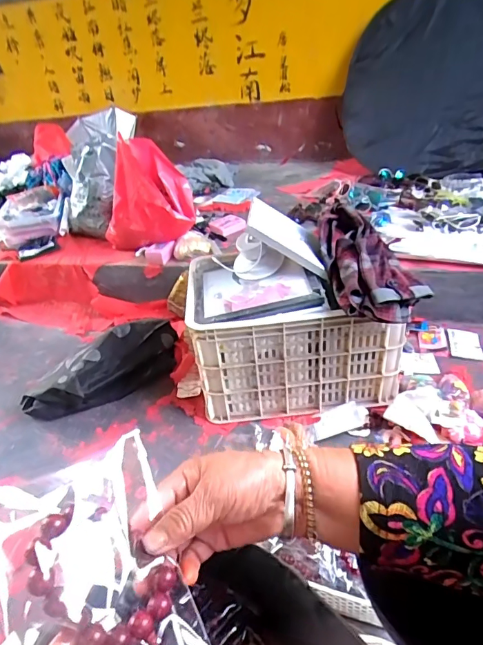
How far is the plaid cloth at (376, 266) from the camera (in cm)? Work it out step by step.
Edge pixels: (317, 222), (409, 322)
Physical size ≈ 30.6 cm
Apparent size = √((409 − 317)² + (322 − 222)²) = 136 px
Focal length ≈ 430 px
Distance from the camera = focal length × physical size ÷ apparent size = 430 × 30.6 ÷ 136 = 96.8 cm
